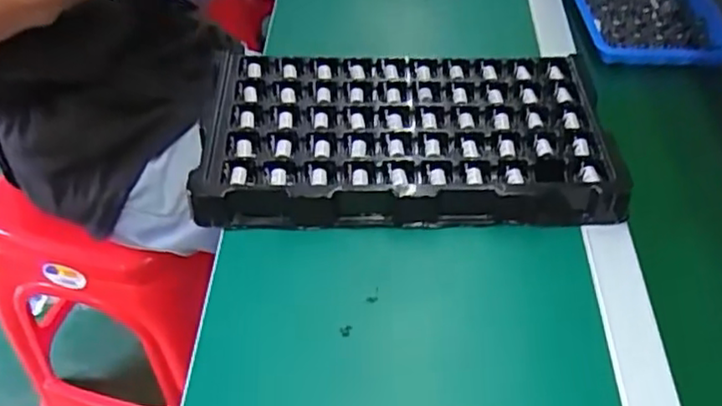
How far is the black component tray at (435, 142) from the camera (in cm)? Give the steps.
Endpoints: (190, 178), (631, 178)
Physical size ≈ 40.2 cm
Size in the image = 631 - 190 = 441 px
Focal length ≈ 660 px
Distance = focal length * physical size / size in the image = 660 * 40.2 / 441 = 60.2 cm
